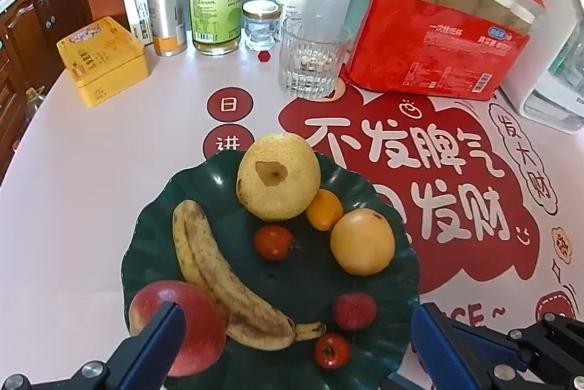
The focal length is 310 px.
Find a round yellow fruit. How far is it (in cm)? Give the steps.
Location: (363, 242)
Endpoints: (347, 212), (377, 273)
Size in pixels = sqrt((377 - 347)^2 + (273 - 212)^2) = 68 px
Actual size ≈ 5.3 cm
Distance from the camera = focal length * actual size / size in pixels = 310 * 5.3 / 68 = 24.2 cm
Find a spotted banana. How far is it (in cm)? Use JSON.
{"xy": [216, 275], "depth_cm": 21.5}
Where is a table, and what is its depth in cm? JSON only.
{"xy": [59, 193], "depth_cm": 26.7}
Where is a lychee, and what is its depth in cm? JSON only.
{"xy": [354, 310], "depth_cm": 22.0}
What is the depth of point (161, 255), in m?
0.233
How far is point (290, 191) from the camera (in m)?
0.237
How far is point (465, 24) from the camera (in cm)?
28.8
